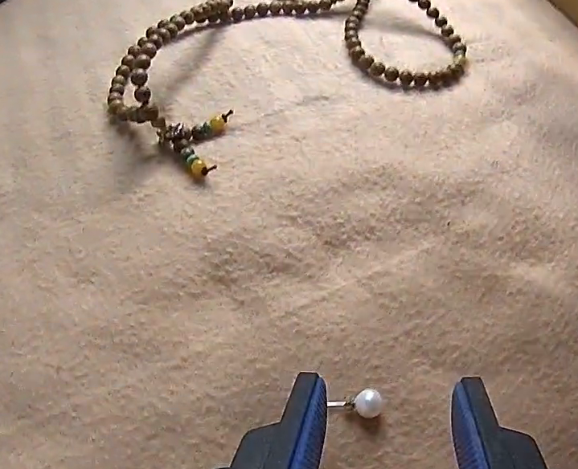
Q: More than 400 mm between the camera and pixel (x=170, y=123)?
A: no
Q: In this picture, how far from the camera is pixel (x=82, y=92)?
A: roughly 213 mm
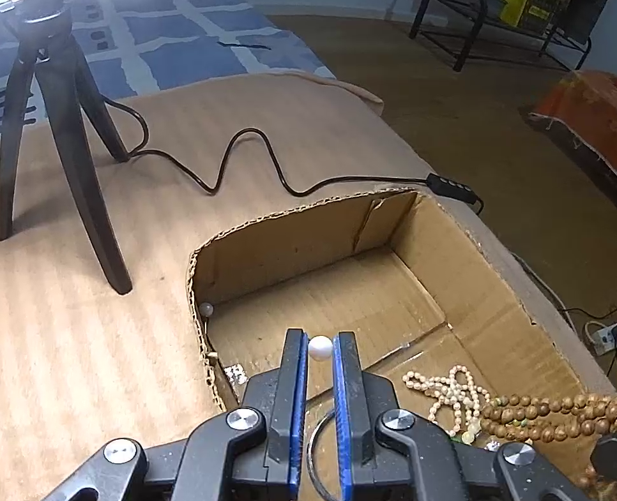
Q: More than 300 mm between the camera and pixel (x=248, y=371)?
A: no
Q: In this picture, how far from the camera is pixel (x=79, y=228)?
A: roughly 266 mm
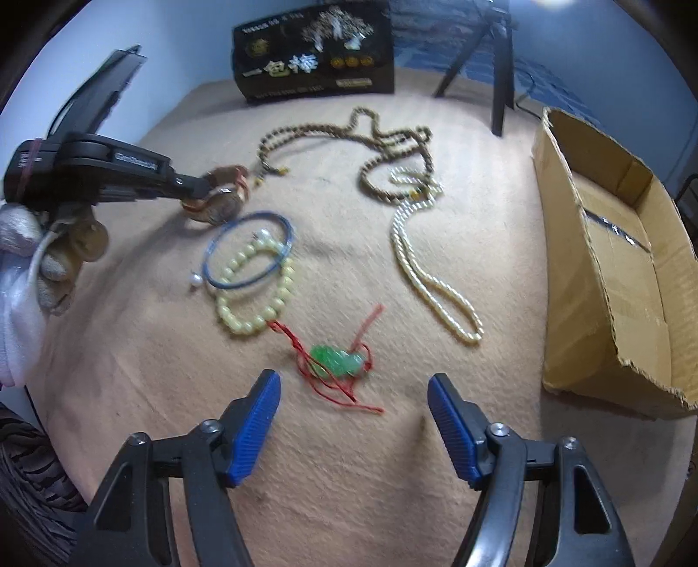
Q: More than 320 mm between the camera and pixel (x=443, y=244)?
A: no
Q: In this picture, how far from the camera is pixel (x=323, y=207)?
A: roughly 190 mm
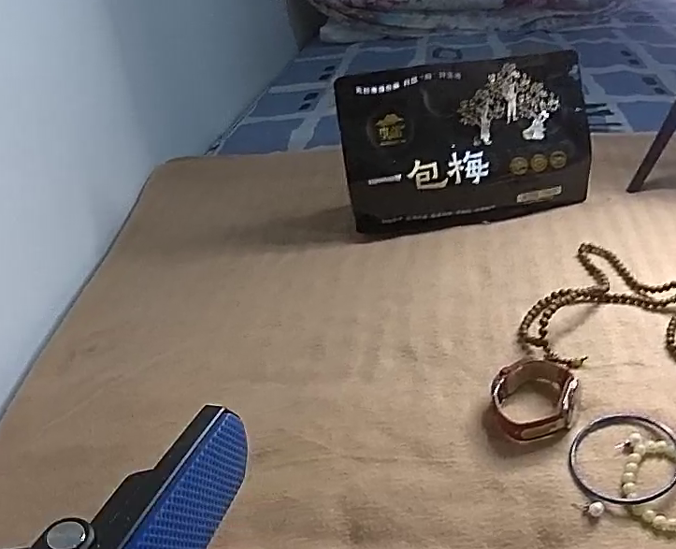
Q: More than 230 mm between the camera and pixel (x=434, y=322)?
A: yes
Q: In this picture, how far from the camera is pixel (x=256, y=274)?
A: roughly 540 mm
